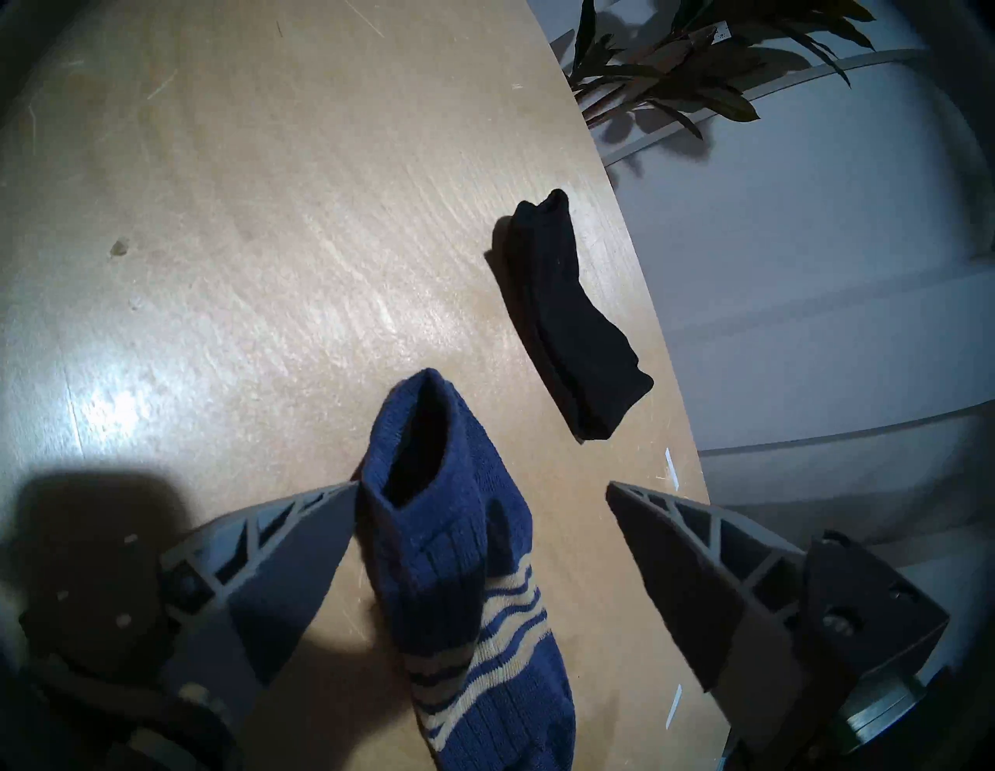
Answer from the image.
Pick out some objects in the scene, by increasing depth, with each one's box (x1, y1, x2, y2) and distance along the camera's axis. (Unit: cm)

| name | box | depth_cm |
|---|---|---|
| blue striped sock | [361, 369, 575, 771] | 12.0 |
| black sock | [504, 189, 653, 440] | 22.5 |
| green leafy plant | [567, 0, 874, 139] | 94.0 |

